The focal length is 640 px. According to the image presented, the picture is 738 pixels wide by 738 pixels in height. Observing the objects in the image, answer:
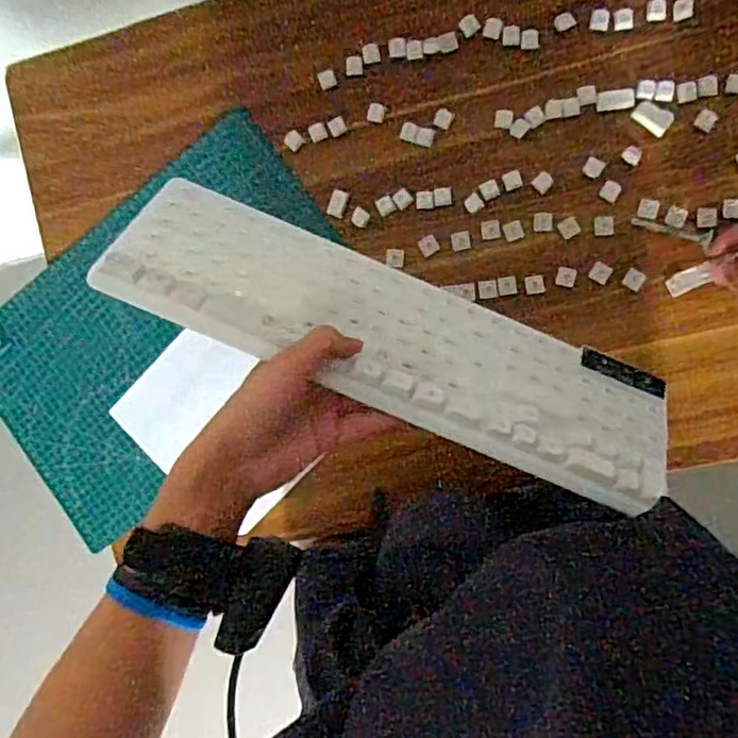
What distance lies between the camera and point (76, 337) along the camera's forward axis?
74.5 centimetres

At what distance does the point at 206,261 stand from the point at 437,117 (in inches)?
13.04

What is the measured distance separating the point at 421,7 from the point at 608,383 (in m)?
0.44

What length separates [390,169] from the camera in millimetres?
674

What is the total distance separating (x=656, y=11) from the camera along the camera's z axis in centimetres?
63.8

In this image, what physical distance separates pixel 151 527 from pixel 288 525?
13.22 inches

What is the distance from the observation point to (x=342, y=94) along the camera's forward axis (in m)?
0.68

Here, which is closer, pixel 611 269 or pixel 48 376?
pixel 611 269

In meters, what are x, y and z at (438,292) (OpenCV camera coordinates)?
(0.056, -0.061, 0.511)

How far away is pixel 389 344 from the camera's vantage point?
0.46 m

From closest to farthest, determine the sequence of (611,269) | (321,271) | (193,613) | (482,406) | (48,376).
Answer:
(193,613), (482,406), (321,271), (611,269), (48,376)

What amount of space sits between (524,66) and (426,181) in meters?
0.16

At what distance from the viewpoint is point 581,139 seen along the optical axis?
649mm

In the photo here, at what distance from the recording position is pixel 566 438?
0.46 meters

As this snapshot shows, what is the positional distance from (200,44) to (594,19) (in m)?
0.41

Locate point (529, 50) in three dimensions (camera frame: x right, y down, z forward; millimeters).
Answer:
(166, -331, 661)

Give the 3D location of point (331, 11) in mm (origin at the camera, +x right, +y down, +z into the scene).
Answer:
(-39, -372, 662)

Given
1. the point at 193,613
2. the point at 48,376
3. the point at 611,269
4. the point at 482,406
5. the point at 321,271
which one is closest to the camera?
the point at 193,613

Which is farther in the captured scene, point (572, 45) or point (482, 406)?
point (572, 45)

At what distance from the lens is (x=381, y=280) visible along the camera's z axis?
50.8cm

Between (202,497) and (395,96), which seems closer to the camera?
(202,497)

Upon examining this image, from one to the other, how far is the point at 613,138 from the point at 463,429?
1.290ft

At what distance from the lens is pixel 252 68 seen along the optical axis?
0.69 metres
